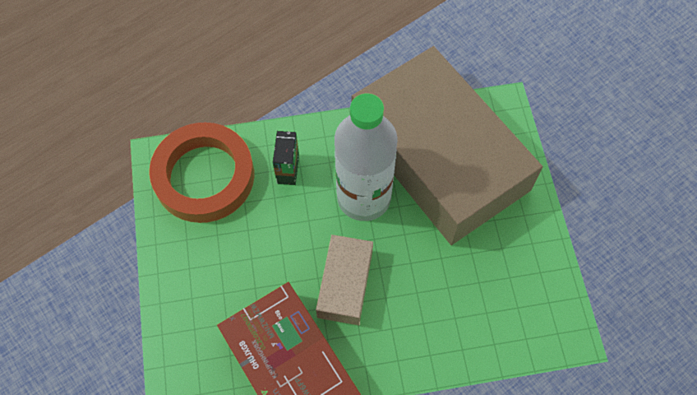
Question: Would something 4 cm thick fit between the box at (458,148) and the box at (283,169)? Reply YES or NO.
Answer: YES

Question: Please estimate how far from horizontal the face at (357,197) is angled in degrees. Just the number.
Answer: 90

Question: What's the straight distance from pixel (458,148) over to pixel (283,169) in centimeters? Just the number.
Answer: 19

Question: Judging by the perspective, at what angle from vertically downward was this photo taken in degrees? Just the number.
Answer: 24

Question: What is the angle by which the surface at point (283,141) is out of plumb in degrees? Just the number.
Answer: 90

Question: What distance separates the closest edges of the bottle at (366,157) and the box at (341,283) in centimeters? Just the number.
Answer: 3

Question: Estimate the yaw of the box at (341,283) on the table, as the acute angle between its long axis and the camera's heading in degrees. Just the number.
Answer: 11

